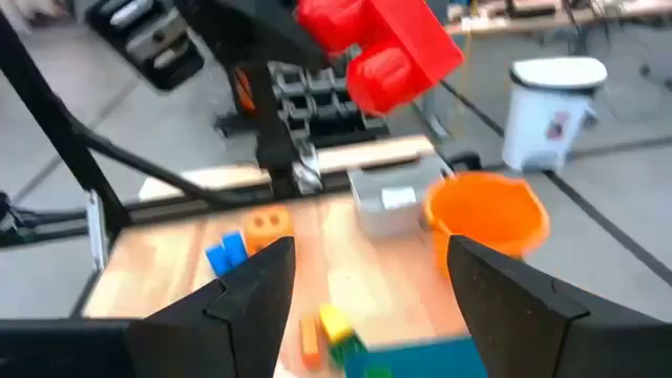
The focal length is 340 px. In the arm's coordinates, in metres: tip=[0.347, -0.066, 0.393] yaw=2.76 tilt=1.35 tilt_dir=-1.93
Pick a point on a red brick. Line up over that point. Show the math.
Red brick: pixel (383, 47)
Spot straight below the gripper: below the image
Gap right in the image ≈ 0.011 m
Gap up in the image ≈ 0.061 m
Image right, in the arm's axes = (cos(yaw), sin(yaw)) = (cos(2.76), sin(2.76)) = (-0.928, 0.372)
Image up, in the arm's axes = (-sin(yaw), cos(yaw)) = (-0.372, -0.928)
Move = gap right * image right + gap up * image up = 0.011 * (-0.928, 0.372) + 0.061 * (-0.372, -0.928) = (-0.033, -0.053) m
Target = tip + move = (0.347, -0.066) + (-0.033, -0.053) = (0.314, -0.119) m
Length of the move = sqrt((-0.033)^2 + (-0.053)^2) = 0.062 m
Lined up before moving (within 0.02 m)? 0.062 >= 0.02, so no
